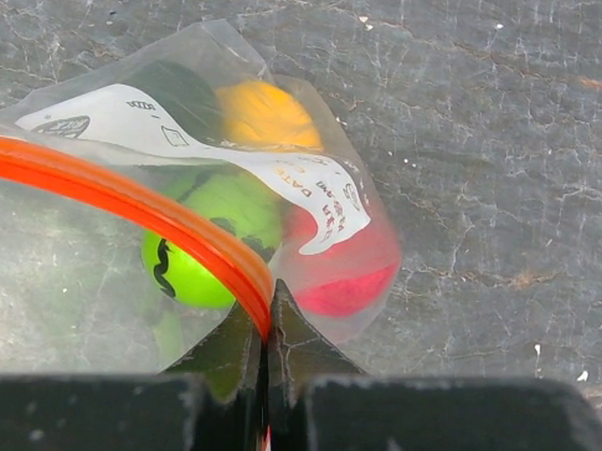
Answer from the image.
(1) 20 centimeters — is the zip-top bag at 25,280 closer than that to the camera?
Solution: No.
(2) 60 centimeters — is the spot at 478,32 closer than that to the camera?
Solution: Yes.
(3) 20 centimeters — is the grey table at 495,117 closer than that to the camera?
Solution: No.
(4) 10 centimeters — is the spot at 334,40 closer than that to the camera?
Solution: No.
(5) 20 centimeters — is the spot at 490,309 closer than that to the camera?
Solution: No.
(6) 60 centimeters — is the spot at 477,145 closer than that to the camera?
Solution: Yes.
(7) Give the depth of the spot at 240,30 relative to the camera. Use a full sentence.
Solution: The spot at 240,30 is at a depth of 34.9 centimeters.
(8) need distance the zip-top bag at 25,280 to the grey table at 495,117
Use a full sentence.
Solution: The direct distance between the zip-top bag at 25,280 and the grey table at 495,117 works out to 36.9 centimeters.
